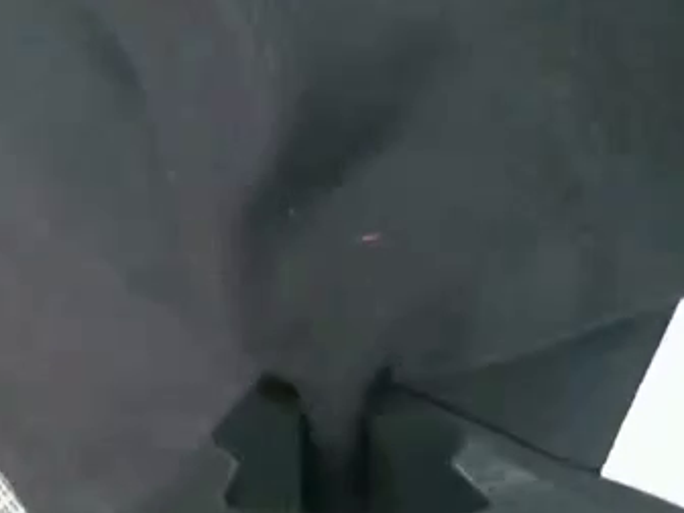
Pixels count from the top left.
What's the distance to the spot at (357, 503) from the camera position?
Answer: Estimated at 84 mm.
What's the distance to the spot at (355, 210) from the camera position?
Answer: Estimated at 124 mm.
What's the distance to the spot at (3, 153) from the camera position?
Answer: Estimated at 142 mm.
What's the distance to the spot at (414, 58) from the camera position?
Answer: Estimated at 115 mm.
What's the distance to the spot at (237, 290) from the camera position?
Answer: Estimated at 131 mm.
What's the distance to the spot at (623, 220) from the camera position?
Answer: Estimated at 115 mm.
